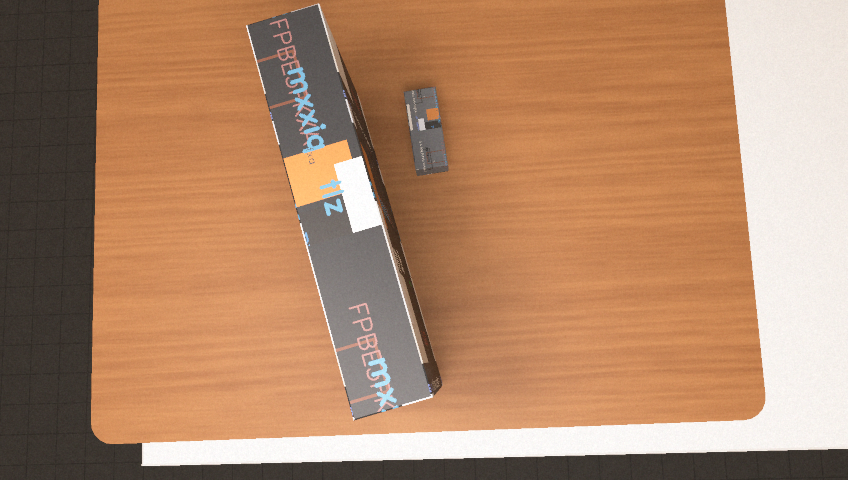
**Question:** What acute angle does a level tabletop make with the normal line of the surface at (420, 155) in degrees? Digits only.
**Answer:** 90

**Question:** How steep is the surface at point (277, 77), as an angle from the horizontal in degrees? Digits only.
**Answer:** 0

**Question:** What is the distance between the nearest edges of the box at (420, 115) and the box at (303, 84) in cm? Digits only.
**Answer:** 2.6

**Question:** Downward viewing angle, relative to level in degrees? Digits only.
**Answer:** 81

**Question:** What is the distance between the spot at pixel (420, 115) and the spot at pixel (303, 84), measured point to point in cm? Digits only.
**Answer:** 16.8

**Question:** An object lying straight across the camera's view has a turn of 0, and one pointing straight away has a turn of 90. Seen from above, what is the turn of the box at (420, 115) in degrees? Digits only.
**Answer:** 81

